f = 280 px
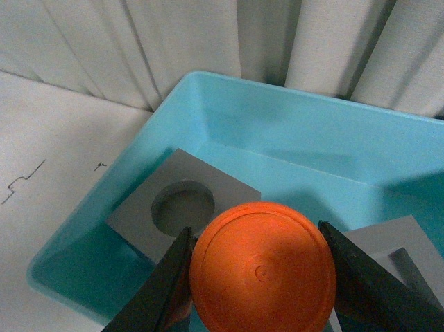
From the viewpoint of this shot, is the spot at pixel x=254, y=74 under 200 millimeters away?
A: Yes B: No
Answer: B
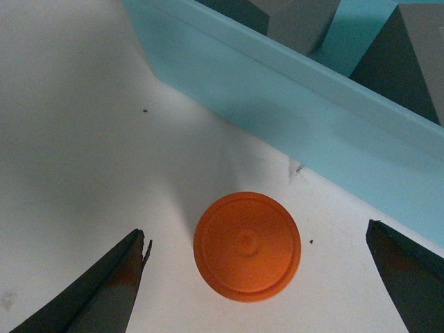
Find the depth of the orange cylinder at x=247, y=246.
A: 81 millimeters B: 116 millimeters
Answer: B
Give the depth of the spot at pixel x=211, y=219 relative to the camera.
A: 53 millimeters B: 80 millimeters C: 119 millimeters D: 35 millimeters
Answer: C
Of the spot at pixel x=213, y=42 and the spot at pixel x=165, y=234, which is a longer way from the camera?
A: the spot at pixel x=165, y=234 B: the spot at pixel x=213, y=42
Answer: A
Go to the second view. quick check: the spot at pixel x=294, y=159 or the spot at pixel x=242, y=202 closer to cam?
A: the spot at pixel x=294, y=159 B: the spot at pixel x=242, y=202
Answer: B
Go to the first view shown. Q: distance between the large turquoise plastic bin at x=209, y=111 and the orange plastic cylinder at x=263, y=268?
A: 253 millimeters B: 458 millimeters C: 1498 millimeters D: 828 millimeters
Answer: A
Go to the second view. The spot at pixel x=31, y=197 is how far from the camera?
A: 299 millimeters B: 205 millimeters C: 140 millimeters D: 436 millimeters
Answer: B
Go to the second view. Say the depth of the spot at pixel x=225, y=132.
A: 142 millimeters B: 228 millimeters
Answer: B
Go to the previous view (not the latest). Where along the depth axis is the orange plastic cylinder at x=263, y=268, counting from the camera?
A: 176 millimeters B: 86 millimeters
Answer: B
